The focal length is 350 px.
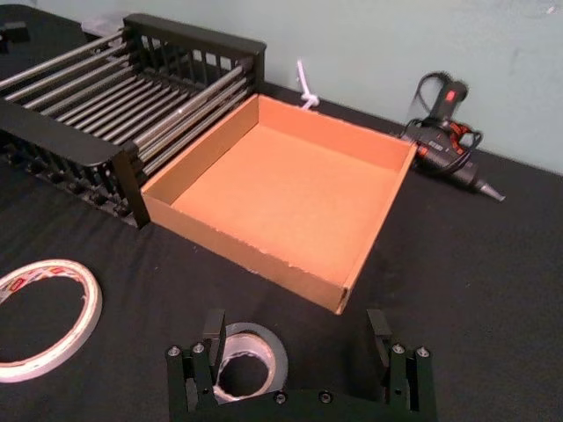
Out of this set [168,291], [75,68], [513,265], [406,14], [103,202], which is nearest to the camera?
[168,291]

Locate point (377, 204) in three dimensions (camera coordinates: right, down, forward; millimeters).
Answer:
(96, -12, 355)

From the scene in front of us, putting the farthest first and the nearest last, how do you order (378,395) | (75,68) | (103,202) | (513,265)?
(75,68), (103,202), (513,265), (378,395)

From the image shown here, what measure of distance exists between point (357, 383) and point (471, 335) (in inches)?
3.92

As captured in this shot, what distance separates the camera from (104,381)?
23.4 centimetres

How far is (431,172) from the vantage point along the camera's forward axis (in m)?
0.376

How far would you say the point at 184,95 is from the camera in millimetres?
469

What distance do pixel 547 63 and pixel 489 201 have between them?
14.9 centimetres

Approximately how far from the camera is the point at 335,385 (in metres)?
0.236

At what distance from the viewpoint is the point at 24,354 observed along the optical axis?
0.245 metres

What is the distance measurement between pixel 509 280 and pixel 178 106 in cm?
42.7

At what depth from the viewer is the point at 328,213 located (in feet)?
1.129

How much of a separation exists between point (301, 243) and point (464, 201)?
0.184 metres

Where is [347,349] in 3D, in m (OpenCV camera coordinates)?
(0.047, 0.098, 0.254)

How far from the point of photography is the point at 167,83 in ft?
1.602

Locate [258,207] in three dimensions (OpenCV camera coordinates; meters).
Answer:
(-0.025, -0.008, 0.347)

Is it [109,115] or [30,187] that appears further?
[109,115]

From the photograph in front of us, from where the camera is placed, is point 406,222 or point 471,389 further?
point 406,222

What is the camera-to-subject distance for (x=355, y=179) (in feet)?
1.246

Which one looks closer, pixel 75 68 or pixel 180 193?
pixel 180 193

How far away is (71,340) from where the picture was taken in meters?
0.242

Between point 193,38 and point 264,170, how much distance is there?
193 mm

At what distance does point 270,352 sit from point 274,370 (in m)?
0.012
